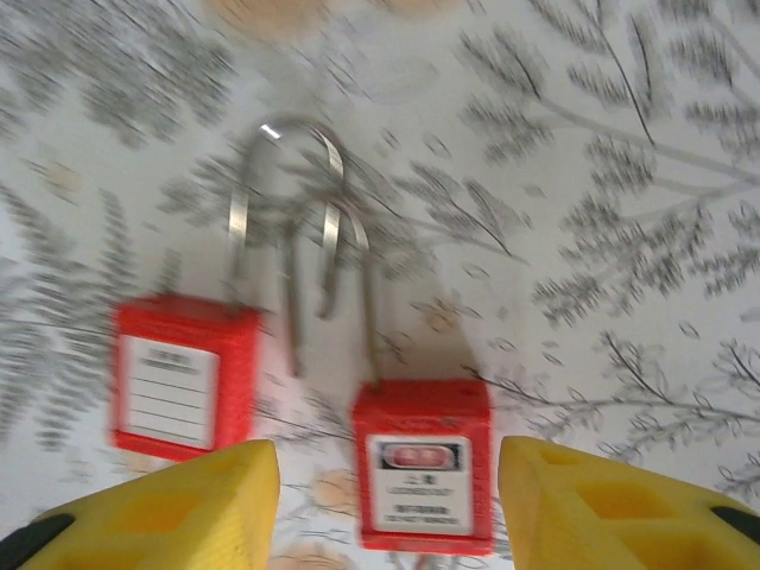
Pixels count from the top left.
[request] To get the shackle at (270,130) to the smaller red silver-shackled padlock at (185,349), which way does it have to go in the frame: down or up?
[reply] down
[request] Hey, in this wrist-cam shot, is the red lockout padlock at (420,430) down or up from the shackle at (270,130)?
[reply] down
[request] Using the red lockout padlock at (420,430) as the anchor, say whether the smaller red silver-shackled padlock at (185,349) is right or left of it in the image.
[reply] left
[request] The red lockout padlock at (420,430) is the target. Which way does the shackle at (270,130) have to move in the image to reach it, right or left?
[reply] right
